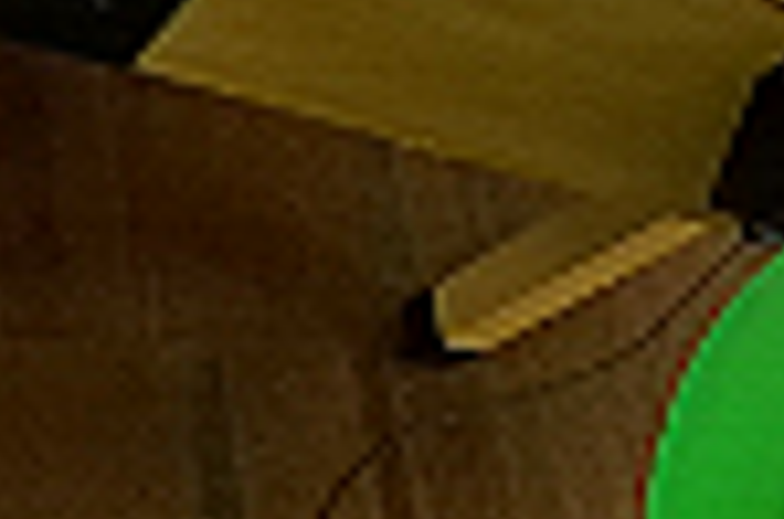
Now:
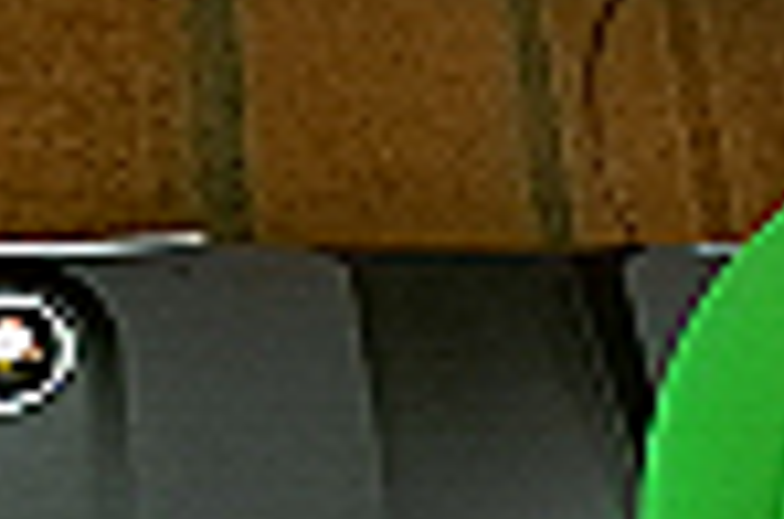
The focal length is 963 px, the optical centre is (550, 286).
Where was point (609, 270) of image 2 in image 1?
out of view
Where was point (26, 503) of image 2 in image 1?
out of view
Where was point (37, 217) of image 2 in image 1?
out of view
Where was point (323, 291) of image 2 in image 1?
out of view
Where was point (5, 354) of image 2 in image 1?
out of view
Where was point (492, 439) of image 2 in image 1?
out of view
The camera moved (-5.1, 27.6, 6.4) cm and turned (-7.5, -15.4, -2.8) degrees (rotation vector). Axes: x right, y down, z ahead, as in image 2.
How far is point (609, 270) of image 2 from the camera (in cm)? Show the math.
In image 1: out of view, so can't triangulate
Depth by eye ≈ 67.0 cm
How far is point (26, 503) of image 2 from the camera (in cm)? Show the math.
In image 1: out of view, so can't triangulate
Depth by eye ≈ 43.6 cm
